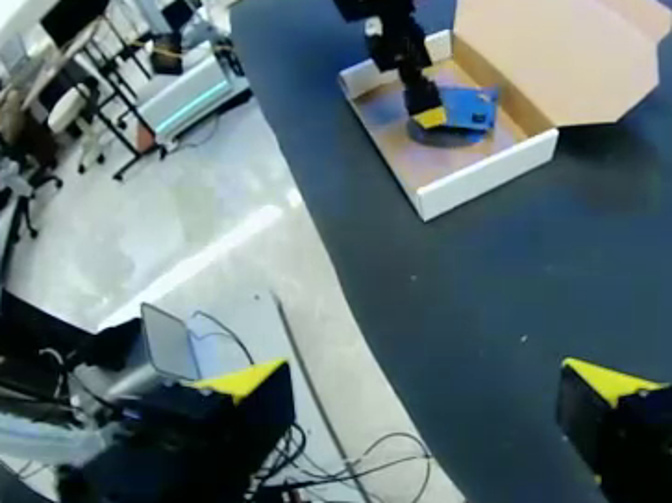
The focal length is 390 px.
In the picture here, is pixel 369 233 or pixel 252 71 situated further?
pixel 252 71

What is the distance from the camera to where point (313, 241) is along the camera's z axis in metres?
1.292

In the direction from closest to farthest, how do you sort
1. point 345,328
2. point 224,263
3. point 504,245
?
1. point 504,245
2. point 345,328
3. point 224,263

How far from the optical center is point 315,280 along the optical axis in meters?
1.224

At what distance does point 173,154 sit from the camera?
1.808 m

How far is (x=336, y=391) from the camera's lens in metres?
1.043

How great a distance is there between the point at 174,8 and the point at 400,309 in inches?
81.02

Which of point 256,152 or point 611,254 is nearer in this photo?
point 611,254

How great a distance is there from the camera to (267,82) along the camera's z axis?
51.1 cm

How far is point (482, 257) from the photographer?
304mm

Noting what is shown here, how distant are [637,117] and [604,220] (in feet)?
0.492

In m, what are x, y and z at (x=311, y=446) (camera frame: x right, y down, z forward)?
(-0.084, 0.506, 0.923)

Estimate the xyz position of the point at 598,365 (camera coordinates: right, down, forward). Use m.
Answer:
(0.192, 0.092, 0.234)

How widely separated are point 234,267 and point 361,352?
22.19 inches

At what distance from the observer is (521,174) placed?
32.3 centimetres

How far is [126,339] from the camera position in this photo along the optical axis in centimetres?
96.3

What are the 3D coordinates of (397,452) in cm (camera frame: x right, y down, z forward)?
(13.4, 52.8, 91.2)

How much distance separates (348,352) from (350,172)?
0.785 m

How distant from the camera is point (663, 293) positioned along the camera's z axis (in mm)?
233

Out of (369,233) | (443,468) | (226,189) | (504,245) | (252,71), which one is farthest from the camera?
(226,189)

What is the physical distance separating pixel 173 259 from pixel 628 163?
1528 millimetres

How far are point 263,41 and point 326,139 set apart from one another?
296 millimetres

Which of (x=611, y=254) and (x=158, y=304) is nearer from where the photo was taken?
(x=611, y=254)
